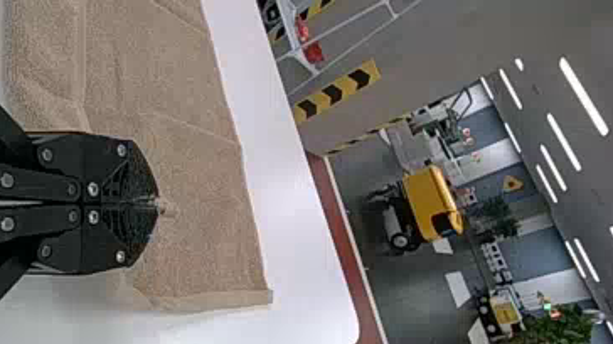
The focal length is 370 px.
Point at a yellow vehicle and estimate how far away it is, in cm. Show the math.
Position in the image: (421, 215)
Edges: (406, 176), (429, 241)
Apparent size = √((429 - 406)² + (241 - 176)²) = 69 px
True size ≈ 74.5 cm
Distance = focal length · true size / apparent size = 370 · 74.5 / 69 = 399.5 cm
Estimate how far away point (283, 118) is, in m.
0.658
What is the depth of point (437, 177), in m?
3.845
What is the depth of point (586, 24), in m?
2.253
